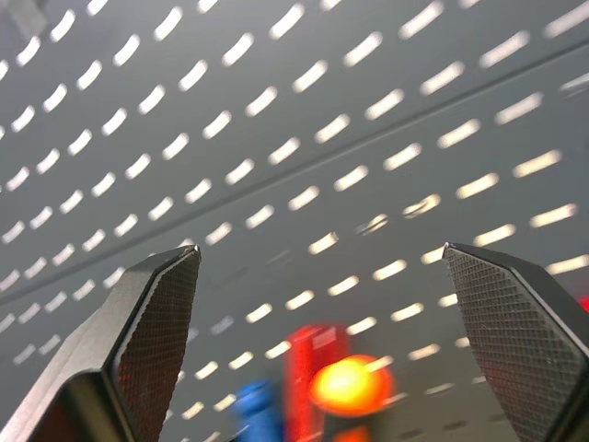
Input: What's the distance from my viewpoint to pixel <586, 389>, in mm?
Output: 56 millimetres.
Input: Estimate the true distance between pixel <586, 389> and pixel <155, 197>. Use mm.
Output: 188 millimetres.
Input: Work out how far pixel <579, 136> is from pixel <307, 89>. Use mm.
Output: 112 millimetres.
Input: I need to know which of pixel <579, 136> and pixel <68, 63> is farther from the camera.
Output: Pixel <68, 63>.
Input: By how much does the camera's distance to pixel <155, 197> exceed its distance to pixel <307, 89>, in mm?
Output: 33 millimetres.
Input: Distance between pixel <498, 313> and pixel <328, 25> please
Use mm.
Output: 132 millimetres.
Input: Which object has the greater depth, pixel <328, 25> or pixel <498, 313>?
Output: Pixel <328, 25>.
